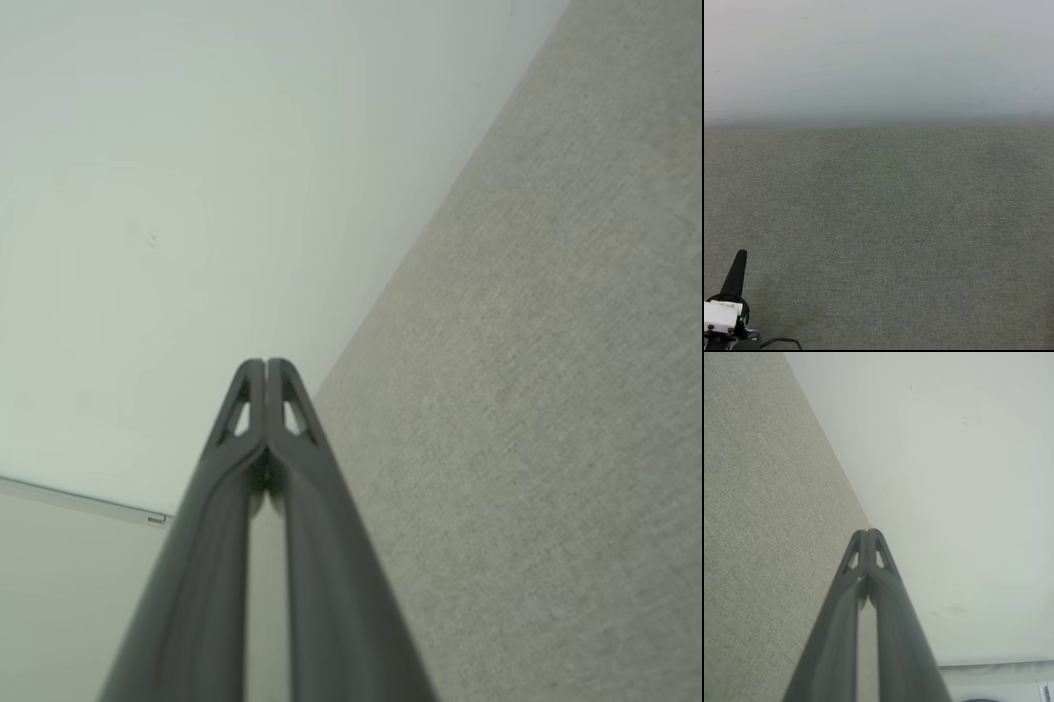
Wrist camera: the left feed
The point at (97, 172) is how far from the bench @ (615, 389)?
about 57.4 centimetres
Give me the range from the camera to the point at (185, 367).
about 73.2 centimetres
From where this photo was taken, how far away is the point at (152, 171)?
about 54.4 centimetres
Determine whether the point at (206, 234) or the bench @ (615, 389) is closer to the camera.
the bench @ (615, 389)
Distance of the point at (97, 172) from the lens?
about 53.6 centimetres
